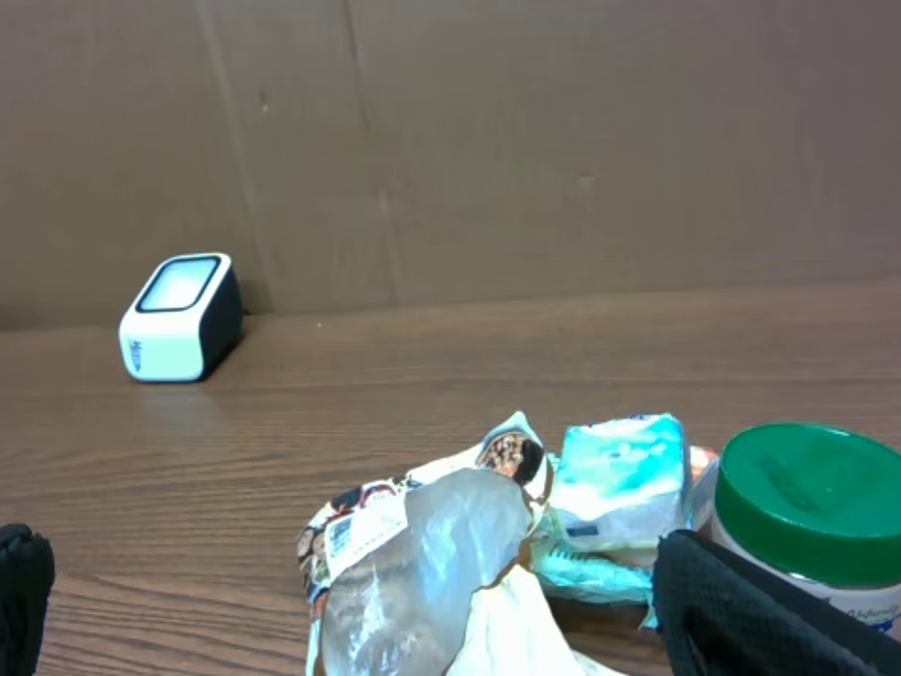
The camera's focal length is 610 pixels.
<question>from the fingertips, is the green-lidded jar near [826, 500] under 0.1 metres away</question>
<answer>nope</answer>
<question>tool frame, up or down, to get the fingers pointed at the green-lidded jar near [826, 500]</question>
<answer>down</answer>
